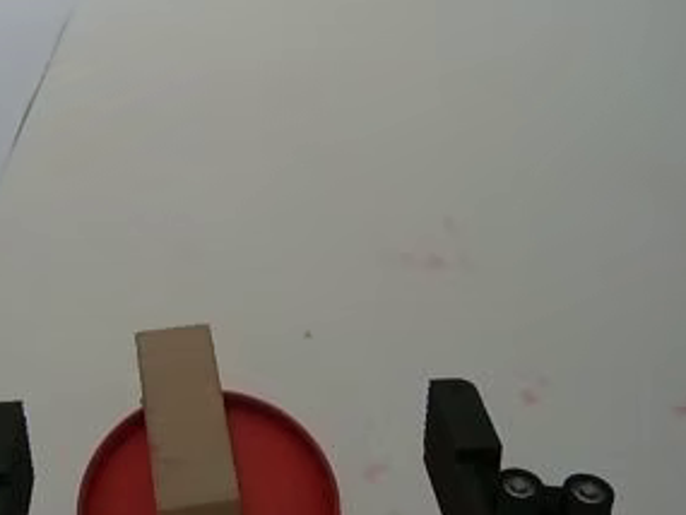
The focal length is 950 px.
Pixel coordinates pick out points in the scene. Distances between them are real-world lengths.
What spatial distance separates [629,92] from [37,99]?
0.22m

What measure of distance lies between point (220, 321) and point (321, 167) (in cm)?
7.3

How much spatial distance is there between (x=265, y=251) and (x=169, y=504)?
11.2 centimetres

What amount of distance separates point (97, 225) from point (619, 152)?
18.6 cm

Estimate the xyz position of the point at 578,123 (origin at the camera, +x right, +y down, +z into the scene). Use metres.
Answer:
(0.085, -0.049, 0.358)

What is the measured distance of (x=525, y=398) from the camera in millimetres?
288

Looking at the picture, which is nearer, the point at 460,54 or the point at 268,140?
the point at 268,140

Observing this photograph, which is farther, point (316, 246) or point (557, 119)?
point (557, 119)

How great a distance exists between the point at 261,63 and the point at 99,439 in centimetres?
16.4

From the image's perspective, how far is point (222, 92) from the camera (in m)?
0.35

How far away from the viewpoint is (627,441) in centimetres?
28.4

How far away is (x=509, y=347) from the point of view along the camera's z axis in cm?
29.8

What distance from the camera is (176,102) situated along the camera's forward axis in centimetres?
34.3

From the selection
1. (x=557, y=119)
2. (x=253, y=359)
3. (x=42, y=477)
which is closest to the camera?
(x=42, y=477)

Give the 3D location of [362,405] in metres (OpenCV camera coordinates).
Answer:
(0.005, 0.042, 0.279)

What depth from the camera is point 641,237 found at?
0.33 meters

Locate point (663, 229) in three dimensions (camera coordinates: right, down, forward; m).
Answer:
(0.105, -0.010, 0.333)

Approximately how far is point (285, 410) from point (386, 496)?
0.04m

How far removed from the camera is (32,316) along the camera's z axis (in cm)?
28.2

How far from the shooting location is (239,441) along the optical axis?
0.26m

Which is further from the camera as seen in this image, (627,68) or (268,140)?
(627,68)

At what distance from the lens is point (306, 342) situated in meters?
0.29

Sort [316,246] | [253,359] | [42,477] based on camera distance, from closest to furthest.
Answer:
1. [42,477]
2. [253,359]
3. [316,246]
